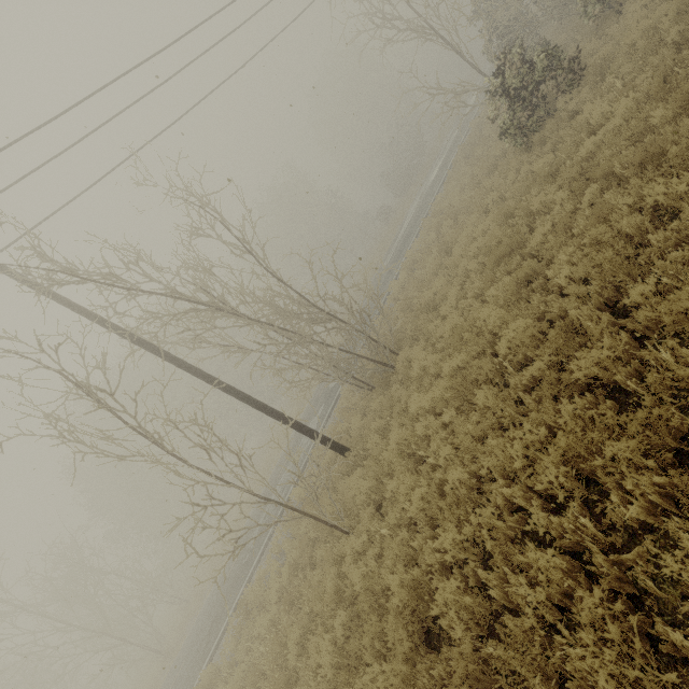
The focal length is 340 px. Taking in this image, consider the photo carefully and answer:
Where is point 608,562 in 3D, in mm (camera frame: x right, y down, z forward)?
(2522, 2080, 3287)

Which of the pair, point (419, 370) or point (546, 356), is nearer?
point (546, 356)

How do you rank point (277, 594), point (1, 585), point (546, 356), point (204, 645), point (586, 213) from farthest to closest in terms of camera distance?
1. point (1, 585)
2. point (204, 645)
3. point (277, 594)
4. point (586, 213)
5. point (546, 356)

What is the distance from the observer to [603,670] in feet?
8.75

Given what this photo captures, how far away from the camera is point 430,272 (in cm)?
1338

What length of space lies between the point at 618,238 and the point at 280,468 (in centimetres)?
1819

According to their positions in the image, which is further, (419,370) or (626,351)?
(419,370)

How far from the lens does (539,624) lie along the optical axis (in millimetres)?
3551

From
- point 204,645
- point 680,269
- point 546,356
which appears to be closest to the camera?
point 680,269

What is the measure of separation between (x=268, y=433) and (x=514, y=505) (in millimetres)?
30878

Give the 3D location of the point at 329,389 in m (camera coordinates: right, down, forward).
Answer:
(-0.79, 2.44, 18.81)

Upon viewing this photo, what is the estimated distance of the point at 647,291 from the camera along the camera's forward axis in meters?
4.33

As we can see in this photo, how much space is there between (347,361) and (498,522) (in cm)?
678

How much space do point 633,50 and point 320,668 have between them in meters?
15.1

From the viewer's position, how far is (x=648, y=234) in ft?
16.6

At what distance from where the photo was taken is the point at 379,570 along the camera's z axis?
19.8ft

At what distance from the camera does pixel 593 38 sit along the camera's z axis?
10039 millimetres

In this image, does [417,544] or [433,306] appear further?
[433,306]

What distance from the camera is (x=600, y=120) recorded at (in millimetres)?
7570

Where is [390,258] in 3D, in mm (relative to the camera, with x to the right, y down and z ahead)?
(3188, -5963, 24000)

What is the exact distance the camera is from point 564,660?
3.28m

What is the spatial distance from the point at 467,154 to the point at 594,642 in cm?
2141
